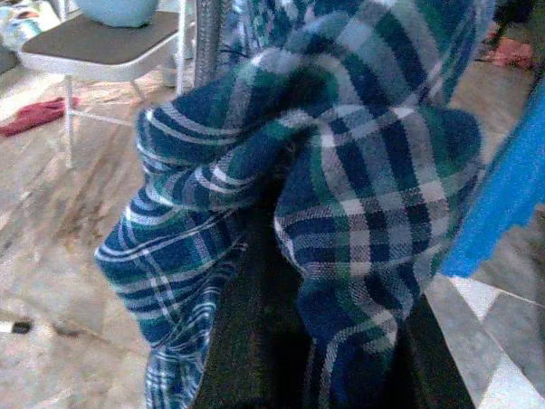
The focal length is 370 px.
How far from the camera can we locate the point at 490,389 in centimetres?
70.7

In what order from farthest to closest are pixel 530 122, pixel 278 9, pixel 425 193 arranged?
pixel 530 122
pixel 278 9
pixel 425 193

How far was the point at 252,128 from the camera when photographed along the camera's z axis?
0.062m

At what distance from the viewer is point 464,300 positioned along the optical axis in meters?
0.820

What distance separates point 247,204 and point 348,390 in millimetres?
41

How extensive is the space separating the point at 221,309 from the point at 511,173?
0.657 m

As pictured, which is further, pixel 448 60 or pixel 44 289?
pixel 44 289

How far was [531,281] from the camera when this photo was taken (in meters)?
0.839

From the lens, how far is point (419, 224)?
56mm

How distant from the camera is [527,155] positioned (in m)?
0.554

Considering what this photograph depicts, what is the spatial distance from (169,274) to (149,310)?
0.052 feet

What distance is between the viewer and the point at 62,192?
1.143 meters

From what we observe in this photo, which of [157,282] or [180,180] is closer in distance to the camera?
[180,180]

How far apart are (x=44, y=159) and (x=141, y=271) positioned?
138.1 centimetres

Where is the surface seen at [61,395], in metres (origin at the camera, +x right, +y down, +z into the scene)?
(-0.431, 0.390, 0.760)

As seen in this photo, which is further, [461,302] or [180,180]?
[461,302]

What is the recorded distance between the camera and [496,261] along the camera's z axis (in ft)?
2.873

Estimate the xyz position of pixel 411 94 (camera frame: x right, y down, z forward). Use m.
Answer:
(0.022, -0.017, 0.057)

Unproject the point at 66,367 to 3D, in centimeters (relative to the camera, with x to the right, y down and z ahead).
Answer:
(-44.1, 35.0, 79.5)

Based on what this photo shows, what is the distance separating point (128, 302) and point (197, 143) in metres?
0.064

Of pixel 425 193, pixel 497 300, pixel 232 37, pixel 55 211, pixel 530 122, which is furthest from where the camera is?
pixel 55 211

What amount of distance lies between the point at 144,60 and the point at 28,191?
62.7 cm

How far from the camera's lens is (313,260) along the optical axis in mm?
58
